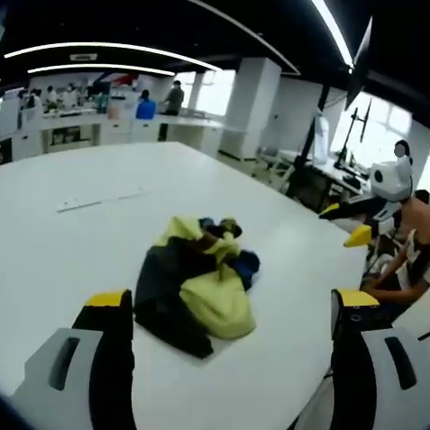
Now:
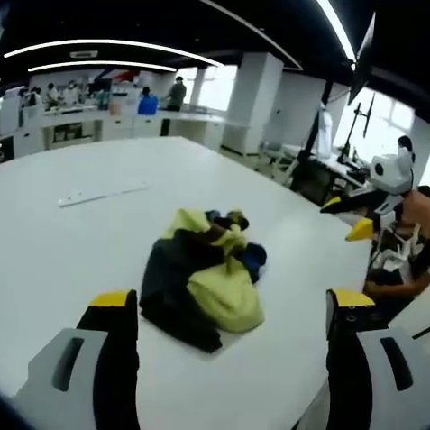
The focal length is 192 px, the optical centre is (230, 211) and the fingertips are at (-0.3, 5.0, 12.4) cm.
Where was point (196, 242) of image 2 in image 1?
[189, 249]
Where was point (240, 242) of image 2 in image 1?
[232, 249]
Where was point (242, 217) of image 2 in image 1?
[235, 225]
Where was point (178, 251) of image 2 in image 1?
[171, 259]
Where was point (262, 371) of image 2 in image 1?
[254, 377]
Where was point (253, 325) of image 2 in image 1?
[245, 332]
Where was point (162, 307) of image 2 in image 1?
[155, 315]
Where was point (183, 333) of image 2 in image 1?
[176, 340]
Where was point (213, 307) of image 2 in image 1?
[204, 314]
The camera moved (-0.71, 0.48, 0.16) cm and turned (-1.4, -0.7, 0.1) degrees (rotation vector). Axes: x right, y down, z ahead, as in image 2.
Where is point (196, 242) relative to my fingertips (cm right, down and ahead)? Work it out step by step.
Same point in image 1: (189, 249)
Lens distortion: small
Corrected for the turn = (189, 249) rotated by (1.4, 0.7, -0.1) degrees = (192, 244)
Parallax in x = 192 - 196 = -4 px, too small to triangulate
Depth by eye ≈ 27.5 cm
Right of the camera = (x - centre x) × depth / focal length = (196 - 230) × 27.5 / 192 = -4.9 cm
Down from the camera = (y - centre y) × depth / focal length = (242 - 211) × 27.5 / 192 = 4.4 cm
From the fingertips = (right, down, depth) - fingertips = (-4.9, 4.4, 27.5) - (-0.3, 5.0, 12.4) = (-4.6, -0.6, 15.1) cm
Would closing now pinch that exact spot? no
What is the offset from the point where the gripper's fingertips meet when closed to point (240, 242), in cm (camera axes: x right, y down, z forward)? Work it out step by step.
Same point in image 1: (232, 249)
Lens distortion: small
Corrected for the turn = (232, 249) rotated by (1.4, 0.7, -0.1) degrees = (234, 244)
Parallax in x = 234 - 240 = -6 px, too small to triangulate
Depth by eye ≈ 30.7 cm
Right of the camera = (x - centre x) × depth / focal length = (240 - 230) × 30.7 / 192 = 1.6 cm
Down from the camera = (y - centre y) × depth / focal length = (242 - 211) × 30.7 / 192 = 5.0 cm
From the fingertips = (right, down, depth) - fingertips = (1.6, 5.0, 30.7) - (-0.3, 5.0, 12.4) = (1.9, 0.0, 18.3) cm
Would closing now pinch that exact spot? no
